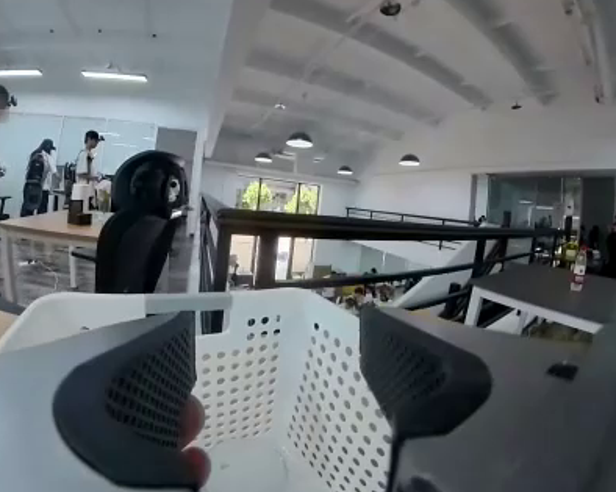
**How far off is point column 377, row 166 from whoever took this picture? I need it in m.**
about 7.864 m

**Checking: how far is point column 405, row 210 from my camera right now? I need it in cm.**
about 745.5 cm

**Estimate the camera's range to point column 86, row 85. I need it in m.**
about 3.084 m

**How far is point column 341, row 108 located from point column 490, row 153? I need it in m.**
about 4.305 m

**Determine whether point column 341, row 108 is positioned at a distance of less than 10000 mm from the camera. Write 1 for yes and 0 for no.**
1

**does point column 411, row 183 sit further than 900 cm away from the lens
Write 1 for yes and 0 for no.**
0

